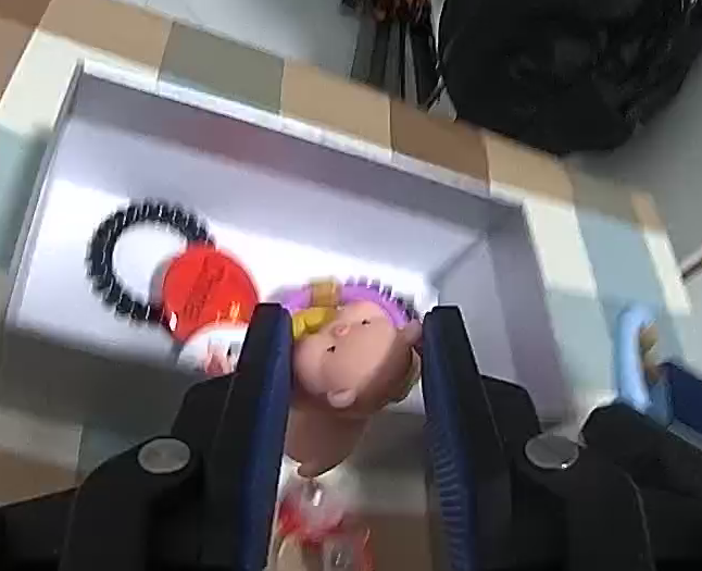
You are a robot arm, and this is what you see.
> What's the depth of pixel 641,58 in this frame? A rough figure will do. Say it as you would aloud.
Fifty centimetres.
> Report the depth value at pixel 430,372. A rough figure will do. Say it as you would aloud.
Eleven centimetres.
> Pixel 264,339 and pixel 82,535: which of them is farther from the lens?
Pixel 264,339.
> How far is pixel 147,159 beyond pixel 322,294 as seen from the camera? A rough figure will do. Say it as you would aloud.
Ten centimetres.
> camera to pixel 505,19 distance pls
A rough figure will do. Say it as you would aloud.
Fifty-six centimetres.
